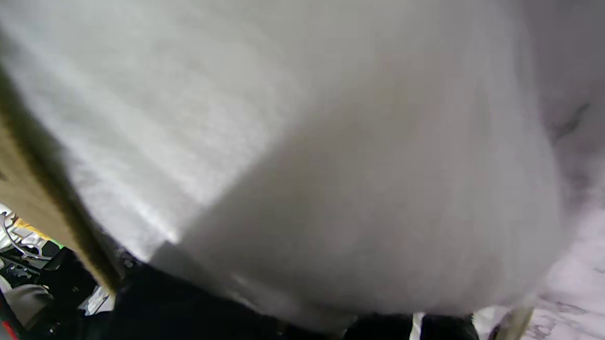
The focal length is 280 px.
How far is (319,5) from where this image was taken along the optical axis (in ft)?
0.215

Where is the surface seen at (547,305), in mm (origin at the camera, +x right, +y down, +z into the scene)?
(165, 91, 183)

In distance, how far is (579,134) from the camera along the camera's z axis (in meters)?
0.096

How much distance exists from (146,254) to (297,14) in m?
0.067

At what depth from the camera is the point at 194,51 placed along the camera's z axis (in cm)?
6.4

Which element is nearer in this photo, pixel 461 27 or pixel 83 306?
pixel 461 27

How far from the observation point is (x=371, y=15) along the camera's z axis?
67mm

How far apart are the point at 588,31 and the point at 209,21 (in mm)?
99

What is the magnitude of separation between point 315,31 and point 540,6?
6.4cm

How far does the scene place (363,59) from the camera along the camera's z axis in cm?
6.8

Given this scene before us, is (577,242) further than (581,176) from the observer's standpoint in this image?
Yes

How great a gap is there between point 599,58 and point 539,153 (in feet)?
0.096

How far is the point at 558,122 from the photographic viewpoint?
0.310 feet

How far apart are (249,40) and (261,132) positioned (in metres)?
0.021

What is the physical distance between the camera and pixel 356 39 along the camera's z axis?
0.067 m

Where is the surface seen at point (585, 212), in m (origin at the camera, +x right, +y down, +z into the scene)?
(0.117, 0.017, 0.114)

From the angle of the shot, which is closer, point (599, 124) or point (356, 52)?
point (356, 52)

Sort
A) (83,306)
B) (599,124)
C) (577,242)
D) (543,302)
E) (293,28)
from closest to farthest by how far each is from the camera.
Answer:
(293,28)
(599,124)
(577,242)
(543,302)
(83,306)

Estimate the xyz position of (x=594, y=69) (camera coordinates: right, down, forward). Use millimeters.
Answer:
(85, -29, 82)

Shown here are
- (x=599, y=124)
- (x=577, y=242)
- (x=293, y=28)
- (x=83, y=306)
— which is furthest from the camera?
(x=83, y=306)

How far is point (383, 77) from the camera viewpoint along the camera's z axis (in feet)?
0.229

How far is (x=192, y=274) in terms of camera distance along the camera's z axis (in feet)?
0.226
